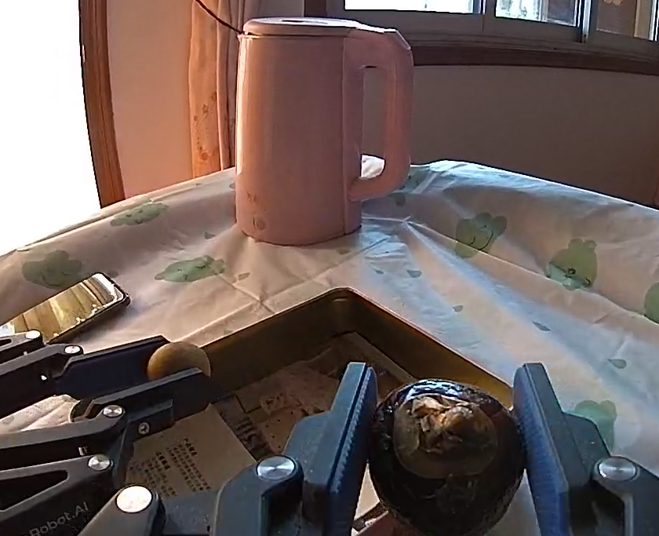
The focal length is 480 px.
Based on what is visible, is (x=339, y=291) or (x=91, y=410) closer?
(x=91, y=410)

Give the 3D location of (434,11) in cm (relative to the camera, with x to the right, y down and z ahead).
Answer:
(27.4, -75.0, 124.1)

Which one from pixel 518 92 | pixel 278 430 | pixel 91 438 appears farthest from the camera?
pixel 518 92

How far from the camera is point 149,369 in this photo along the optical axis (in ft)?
0.626

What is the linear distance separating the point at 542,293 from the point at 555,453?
1.033 feet

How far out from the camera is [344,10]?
3.708 ft

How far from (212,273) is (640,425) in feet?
1.205

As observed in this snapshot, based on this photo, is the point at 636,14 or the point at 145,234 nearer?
the point at 145,234

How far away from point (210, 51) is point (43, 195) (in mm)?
535

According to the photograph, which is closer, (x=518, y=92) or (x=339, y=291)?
(x=339, y=291)

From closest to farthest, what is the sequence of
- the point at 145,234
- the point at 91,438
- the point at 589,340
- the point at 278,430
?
the point at 91,438 → the point at 278,430 → the point at 589,340 → the point at 145,234

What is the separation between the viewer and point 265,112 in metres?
0.436

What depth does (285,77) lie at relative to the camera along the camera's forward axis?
0.414m

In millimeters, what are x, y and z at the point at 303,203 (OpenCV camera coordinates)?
(-26, -62, 467)

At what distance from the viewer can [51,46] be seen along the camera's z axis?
89.0cm

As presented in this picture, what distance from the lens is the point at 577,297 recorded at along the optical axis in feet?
1.141

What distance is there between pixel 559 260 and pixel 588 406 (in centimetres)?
16.6

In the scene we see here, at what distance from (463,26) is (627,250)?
3.921 ft

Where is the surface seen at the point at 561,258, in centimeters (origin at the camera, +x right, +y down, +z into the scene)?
(20.1, -0.8, 38.7)

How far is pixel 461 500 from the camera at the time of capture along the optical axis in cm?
8.9

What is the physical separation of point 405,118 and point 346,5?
95.2 centimetres

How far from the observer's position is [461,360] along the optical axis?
251mm

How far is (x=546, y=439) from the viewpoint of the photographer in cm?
8.1
